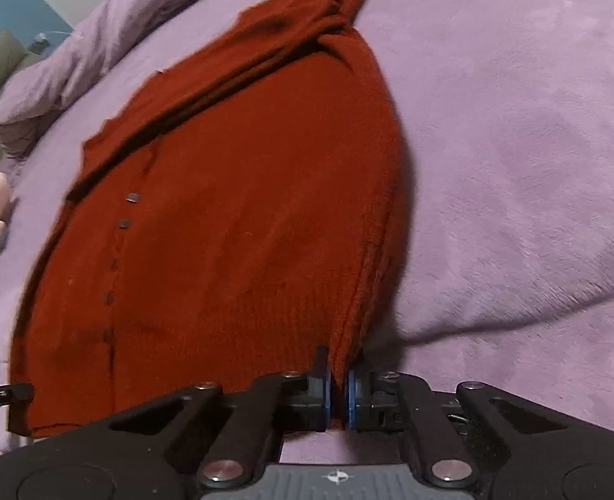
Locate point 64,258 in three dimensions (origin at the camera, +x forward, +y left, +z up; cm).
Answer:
(35.4, 26.0, -0.6)

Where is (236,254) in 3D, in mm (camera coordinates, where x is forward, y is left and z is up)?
(203, 38, -2)

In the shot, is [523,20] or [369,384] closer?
[369,384]

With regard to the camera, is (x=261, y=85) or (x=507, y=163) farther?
(x=261, y=85)

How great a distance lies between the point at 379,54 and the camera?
0.24m

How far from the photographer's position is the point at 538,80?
14.9 centimetres

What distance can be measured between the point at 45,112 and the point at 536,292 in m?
1.37

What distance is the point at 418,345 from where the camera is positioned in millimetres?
136

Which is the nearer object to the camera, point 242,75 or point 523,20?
point 523,20

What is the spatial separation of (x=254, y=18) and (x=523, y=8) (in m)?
0.35

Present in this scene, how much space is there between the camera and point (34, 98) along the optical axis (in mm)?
925

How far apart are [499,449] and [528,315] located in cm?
6.9

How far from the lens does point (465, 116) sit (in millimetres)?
165

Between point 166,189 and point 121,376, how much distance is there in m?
0.14

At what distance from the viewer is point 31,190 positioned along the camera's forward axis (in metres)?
0.74

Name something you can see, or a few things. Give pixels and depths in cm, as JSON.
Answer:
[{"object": "purple bed", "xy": [567, 146], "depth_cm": 12.4}]

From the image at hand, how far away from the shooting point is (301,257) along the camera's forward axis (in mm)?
173

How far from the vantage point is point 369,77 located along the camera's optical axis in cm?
19.6
